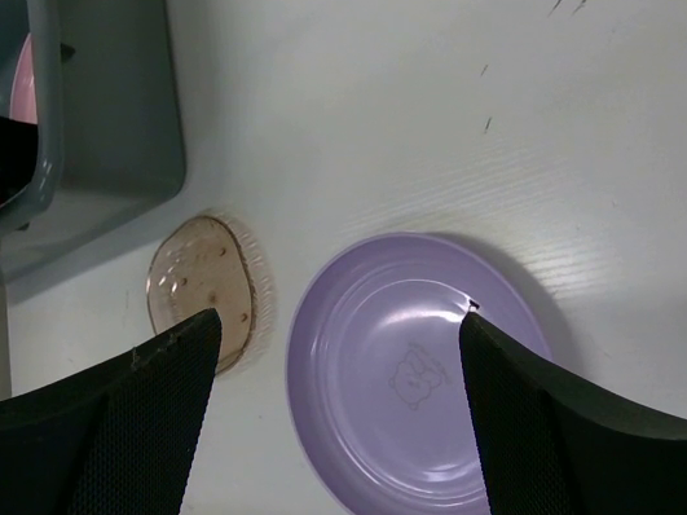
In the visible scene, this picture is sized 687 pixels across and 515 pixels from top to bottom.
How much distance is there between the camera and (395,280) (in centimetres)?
35.3

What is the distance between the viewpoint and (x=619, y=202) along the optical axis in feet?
0.90

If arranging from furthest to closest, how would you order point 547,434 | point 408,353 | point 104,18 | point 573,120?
point 104,18 > point 408,353 > point 573,120 > point 547,434

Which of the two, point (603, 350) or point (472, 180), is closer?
point (603, 350)

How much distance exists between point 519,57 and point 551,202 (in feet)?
0.31

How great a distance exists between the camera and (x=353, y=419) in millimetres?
374

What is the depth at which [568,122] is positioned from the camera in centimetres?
29.1

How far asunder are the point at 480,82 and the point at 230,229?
0.786 feet

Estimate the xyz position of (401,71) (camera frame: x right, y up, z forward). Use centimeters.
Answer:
(4.2, 13.2, 35.9)

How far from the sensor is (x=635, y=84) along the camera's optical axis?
0.887ft

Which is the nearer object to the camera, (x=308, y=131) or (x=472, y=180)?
(x=472, y=180)

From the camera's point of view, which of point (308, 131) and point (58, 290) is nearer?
point (308, 131)

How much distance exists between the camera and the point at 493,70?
0.32m

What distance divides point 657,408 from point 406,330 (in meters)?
0.15

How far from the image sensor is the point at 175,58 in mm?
521

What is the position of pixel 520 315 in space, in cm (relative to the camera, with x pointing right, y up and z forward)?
(10.6, -3.4, 30.1)

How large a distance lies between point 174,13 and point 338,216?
1.017 ft

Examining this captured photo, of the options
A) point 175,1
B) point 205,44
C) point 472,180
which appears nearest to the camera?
point 472,180

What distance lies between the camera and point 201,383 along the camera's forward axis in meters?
0.13

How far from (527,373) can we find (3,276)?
75.1cm

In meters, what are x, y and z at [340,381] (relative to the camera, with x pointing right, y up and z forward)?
(-0.002, -0.093, 0.382)

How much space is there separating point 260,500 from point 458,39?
39.4 centimetres

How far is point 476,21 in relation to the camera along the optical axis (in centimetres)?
32.7
